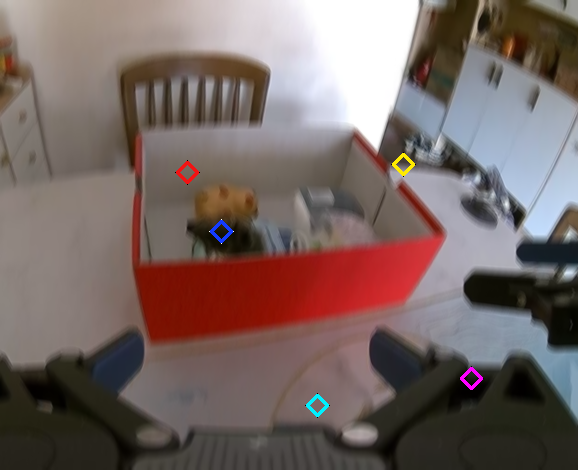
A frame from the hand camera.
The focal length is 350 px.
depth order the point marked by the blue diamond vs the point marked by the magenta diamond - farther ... point marked by the blue diamond
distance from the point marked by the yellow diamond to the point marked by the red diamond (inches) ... 90.0
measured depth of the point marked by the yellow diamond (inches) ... 96.1
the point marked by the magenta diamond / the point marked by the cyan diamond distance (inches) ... 9.0
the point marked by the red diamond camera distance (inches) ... 16.4
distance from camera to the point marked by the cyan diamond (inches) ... 11.0
